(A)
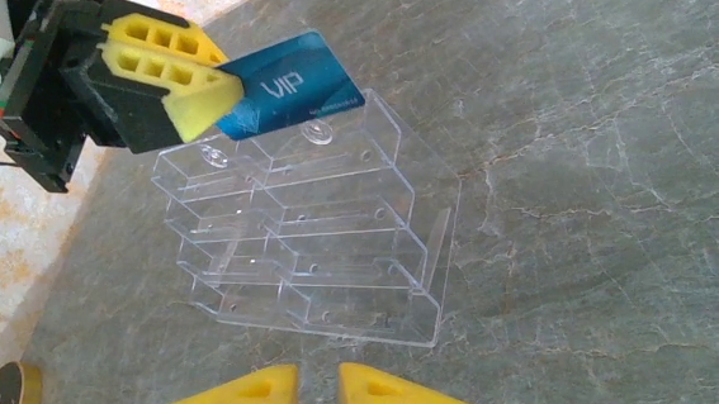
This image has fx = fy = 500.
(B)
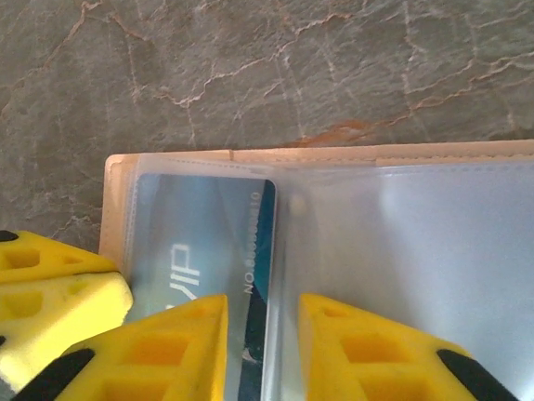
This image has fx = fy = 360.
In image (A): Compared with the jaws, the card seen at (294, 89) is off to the left.
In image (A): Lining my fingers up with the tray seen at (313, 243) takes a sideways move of 3mm left.
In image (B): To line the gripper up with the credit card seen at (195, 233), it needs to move 22mm left.
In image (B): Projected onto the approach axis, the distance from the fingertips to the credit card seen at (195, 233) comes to 26mm.
